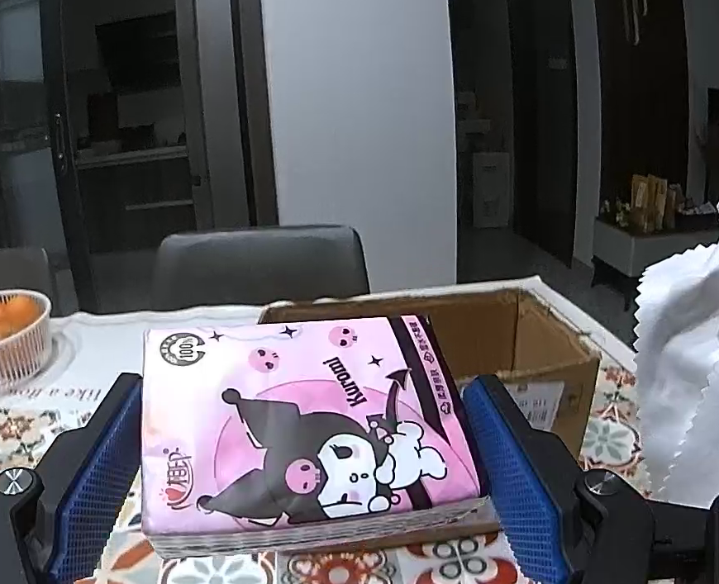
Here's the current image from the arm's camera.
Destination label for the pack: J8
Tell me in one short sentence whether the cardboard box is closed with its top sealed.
No, the cardboard box is open at the top.
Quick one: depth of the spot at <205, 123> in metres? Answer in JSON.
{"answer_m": 1.61}
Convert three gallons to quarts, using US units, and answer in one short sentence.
Three US gallons equal 12 quarts.
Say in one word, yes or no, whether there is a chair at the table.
Yes
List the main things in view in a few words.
Tissue pack, cardboard box, chair, table, basket of oranges, white cloth
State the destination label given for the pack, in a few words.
Label J8
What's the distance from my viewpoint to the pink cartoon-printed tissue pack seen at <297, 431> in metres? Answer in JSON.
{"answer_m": 0.10}
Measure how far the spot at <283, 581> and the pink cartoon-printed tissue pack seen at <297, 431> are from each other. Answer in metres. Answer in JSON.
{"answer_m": 0.30}
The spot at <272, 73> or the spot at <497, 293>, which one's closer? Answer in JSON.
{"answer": "spot at <497, 293>"}
